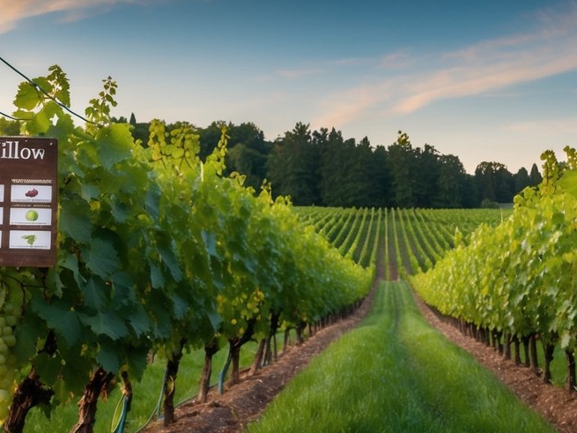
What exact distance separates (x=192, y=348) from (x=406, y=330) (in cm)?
1444

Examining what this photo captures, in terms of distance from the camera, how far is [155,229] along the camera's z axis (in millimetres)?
4424

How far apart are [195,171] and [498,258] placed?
6780 mm

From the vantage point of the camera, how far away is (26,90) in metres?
3.49

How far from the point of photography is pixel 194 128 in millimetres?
7621

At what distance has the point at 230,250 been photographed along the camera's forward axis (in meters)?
7.06

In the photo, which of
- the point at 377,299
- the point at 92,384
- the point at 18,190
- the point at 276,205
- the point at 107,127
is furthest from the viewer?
the point at 377,299

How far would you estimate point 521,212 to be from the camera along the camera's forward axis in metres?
9.91

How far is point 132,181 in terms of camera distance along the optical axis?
3.82m

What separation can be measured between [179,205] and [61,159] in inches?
74.3

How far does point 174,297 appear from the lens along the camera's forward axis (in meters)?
4.61

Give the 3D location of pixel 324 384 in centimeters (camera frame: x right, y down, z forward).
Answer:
(45, 204, 743)

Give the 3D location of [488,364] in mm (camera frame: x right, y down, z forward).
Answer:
(4218, 3123, 12573)

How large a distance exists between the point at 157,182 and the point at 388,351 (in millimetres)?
8463

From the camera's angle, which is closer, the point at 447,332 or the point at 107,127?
the point at 107,127

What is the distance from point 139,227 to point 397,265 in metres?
60.1

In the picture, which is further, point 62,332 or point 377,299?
point 377,299

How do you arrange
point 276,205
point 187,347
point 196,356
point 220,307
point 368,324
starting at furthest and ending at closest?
1. point 368,324
2. point 196,356
3. point 276,205
4. point 220,307
5. point 187,347

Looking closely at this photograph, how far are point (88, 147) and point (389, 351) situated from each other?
10.1 metres

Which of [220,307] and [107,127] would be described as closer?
[107,127]

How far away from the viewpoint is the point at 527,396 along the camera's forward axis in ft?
28.4

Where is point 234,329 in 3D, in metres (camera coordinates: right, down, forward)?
(-0.67, 1.44, 7.94)

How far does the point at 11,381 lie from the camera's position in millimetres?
2941
